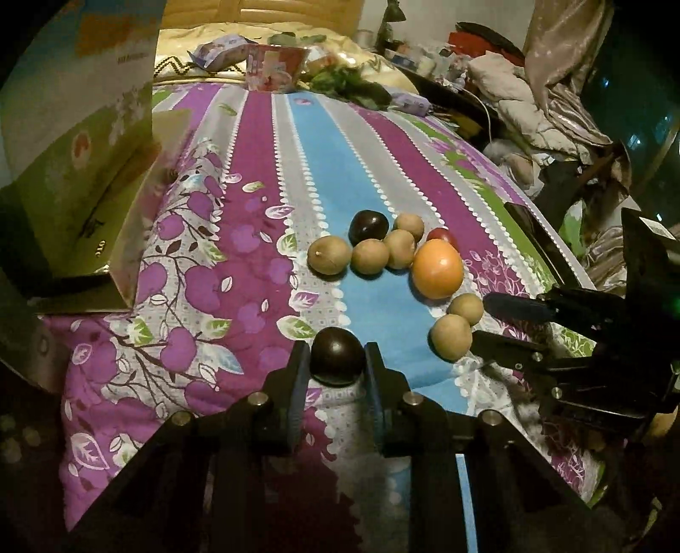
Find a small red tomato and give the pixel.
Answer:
(443, 236)

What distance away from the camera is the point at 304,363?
0.340ft

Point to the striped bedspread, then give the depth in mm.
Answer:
[238,238], 147 mm

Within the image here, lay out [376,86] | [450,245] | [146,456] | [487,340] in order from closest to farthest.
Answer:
[146,456], [487,340], [450,245], [376,86]

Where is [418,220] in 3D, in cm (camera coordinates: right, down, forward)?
(5.8, -4.6, 18.1)

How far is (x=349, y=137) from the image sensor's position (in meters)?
0.30

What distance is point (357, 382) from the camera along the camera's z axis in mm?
120

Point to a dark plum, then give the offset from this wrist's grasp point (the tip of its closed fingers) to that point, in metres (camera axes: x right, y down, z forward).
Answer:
(337,356), offset (-0.001, -0.003, -0.020)

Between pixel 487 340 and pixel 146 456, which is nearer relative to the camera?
pixel 146 456

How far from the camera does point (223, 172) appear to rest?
0.19 meters

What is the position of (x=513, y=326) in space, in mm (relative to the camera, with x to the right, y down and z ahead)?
(139, 34, 174)

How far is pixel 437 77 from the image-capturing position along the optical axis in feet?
3.07

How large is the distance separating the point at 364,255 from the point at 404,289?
0.04 meters

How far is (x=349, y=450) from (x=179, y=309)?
0.325 ft

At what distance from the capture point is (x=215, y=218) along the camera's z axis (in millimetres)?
151

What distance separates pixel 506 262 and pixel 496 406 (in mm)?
153

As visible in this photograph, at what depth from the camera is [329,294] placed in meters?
0.15

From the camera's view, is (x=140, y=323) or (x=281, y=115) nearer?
(x=140, y=323)

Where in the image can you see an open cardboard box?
(81,204)

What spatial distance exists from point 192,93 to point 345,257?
0.45m

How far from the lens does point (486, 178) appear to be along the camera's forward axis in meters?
0.35
